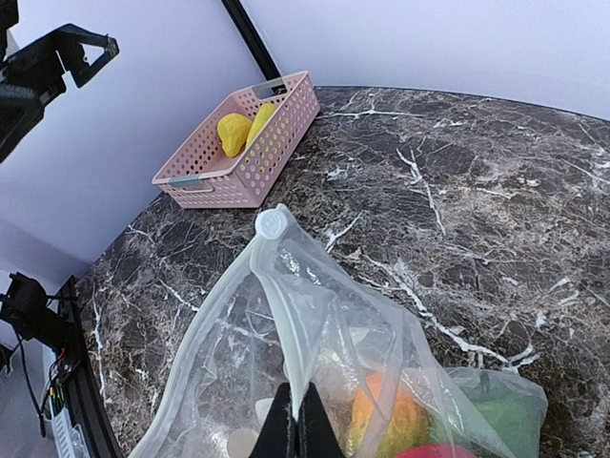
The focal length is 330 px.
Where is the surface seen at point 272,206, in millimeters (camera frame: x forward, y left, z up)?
(468, 35, 33)

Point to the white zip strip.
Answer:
(274, 224)

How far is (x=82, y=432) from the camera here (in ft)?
1.05

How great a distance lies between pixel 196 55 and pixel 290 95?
13.71 inches

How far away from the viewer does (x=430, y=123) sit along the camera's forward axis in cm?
44.1

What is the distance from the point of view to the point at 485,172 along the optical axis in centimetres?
33.8

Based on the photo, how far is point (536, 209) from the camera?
10.83 inches

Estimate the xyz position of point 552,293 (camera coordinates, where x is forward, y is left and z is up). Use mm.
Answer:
(218, -221, -55)

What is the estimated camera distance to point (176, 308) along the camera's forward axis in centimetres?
41.0

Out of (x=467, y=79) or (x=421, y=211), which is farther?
(x=467, y=79)

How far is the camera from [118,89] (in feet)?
1.95

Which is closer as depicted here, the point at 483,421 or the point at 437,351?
the point at 483,421

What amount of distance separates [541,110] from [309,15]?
19.17 inches

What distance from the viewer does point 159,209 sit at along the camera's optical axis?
0.63 m

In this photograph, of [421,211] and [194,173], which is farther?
[194,173]

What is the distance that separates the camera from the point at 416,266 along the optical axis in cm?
30.4

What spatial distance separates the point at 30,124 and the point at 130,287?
1.159 ft

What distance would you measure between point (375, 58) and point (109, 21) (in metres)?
0.57
